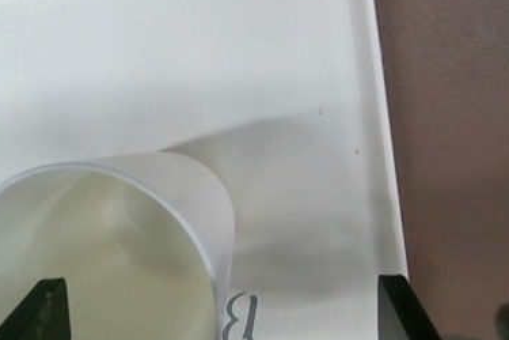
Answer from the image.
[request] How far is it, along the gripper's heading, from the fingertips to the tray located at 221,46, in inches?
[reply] 2.4 inches
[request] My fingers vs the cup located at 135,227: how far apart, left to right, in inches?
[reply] Left: 1.6 inches
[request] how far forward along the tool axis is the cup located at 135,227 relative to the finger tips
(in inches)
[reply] 2.3 inches
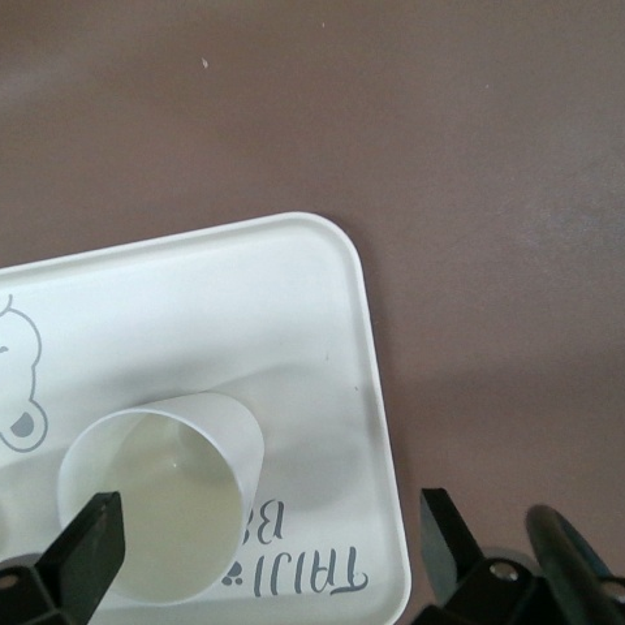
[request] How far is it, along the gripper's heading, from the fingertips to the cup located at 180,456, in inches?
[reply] 4.2 inches
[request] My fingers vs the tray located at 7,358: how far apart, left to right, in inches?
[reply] Left: 6.2 inches
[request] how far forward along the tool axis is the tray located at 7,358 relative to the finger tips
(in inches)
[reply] 5.0 inches
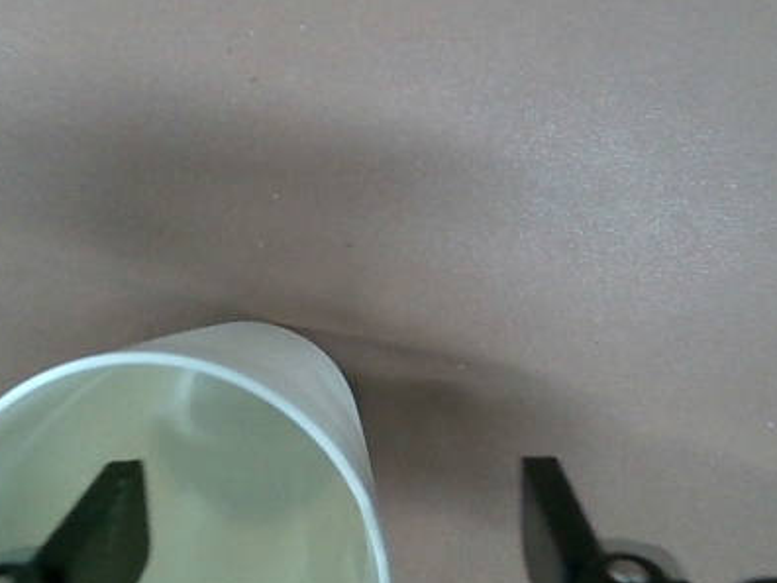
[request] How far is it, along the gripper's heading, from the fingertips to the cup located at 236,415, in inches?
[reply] 1.3 inches
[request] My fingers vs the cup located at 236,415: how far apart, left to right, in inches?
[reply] Left: 1.1 inches
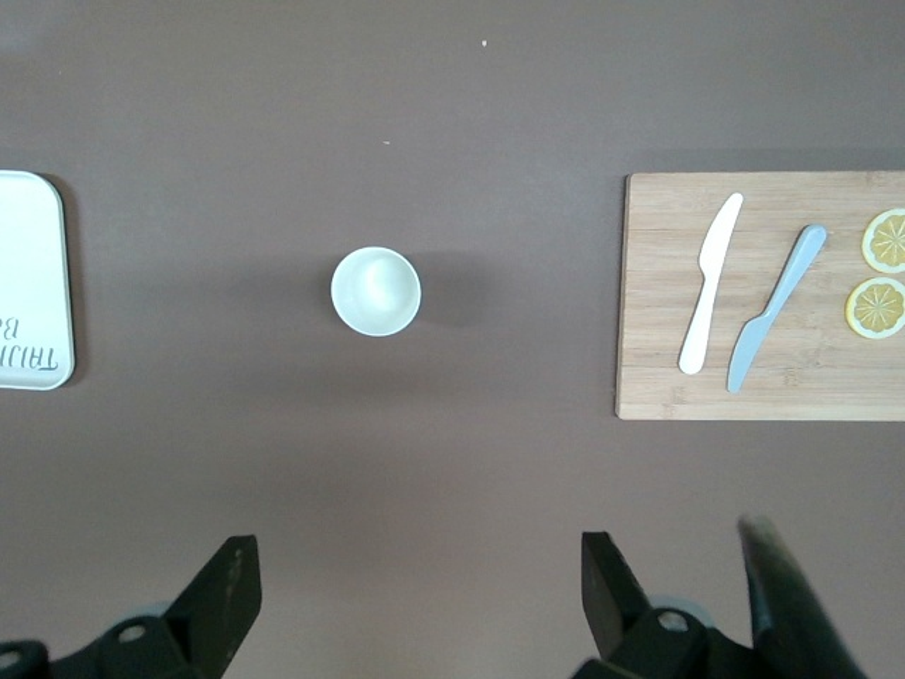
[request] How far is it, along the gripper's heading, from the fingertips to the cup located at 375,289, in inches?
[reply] 15.0 inches
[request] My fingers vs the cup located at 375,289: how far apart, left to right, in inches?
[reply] Left: 2.5 inches
